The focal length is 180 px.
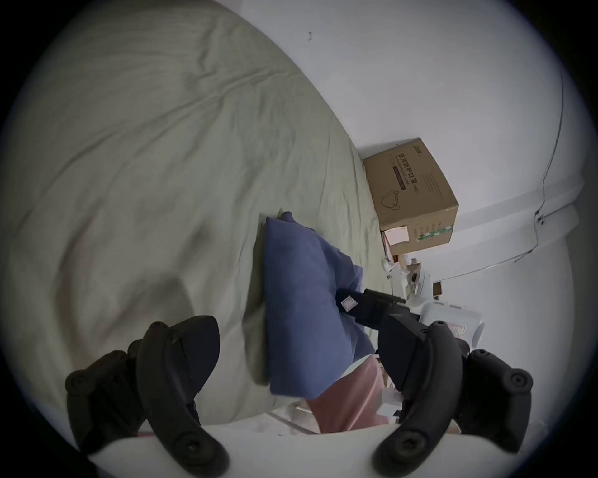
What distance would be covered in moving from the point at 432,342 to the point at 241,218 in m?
0.170

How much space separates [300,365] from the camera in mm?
135

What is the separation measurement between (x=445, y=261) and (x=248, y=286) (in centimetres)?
312.0

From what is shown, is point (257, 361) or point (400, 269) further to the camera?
point (400, 269)

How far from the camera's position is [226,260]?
0.140 m

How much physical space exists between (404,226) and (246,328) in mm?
1024

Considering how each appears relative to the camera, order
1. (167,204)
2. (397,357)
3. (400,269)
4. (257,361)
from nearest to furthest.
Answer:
(397,357), (167,204), (257,361), (400,269)

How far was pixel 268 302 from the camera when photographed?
159mm

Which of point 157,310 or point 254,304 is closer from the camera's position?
point 157,310

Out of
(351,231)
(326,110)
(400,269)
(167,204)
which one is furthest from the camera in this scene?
(400,269)

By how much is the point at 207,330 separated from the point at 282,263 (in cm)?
9.7

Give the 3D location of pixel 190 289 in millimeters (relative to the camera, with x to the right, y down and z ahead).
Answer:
(-77, 35, 108)

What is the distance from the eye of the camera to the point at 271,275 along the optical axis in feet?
0.537

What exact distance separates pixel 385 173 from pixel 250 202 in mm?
1137

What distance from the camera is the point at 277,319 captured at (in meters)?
0.151

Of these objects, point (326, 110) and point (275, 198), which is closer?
point (275, 198)

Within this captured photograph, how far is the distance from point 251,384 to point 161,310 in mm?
102

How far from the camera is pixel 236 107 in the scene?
0.626 ft

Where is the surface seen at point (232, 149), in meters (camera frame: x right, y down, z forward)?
(-0.074, -0.101, 0.173)

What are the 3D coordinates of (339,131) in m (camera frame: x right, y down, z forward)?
(0.200, -0.536, 0.757)

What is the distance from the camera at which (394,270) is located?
3.099ft

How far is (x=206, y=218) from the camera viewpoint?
0.132 m

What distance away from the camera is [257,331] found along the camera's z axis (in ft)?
0.475
